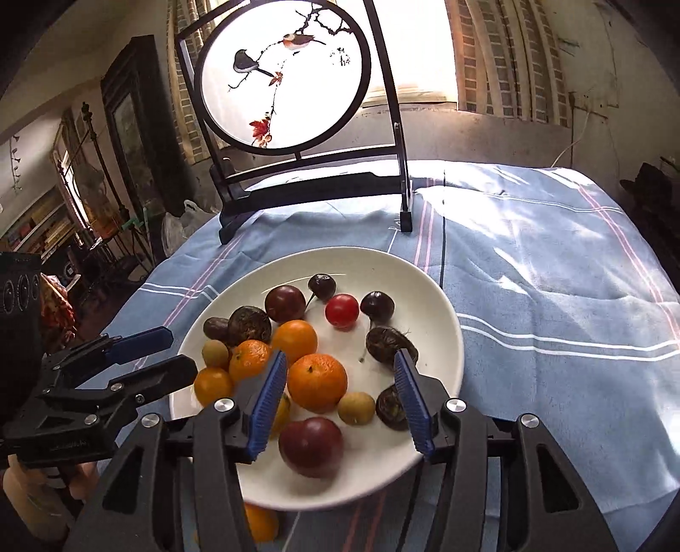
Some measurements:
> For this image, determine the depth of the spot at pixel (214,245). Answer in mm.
464 mm.
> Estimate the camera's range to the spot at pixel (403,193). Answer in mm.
352 mm.
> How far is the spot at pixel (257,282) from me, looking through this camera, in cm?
29.1 cm.
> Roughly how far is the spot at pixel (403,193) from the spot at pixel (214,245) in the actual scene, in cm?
35.8 cm.
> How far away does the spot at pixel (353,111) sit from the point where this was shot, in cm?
33.1 cm.
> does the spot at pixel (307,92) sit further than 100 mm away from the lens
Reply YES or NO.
YES.
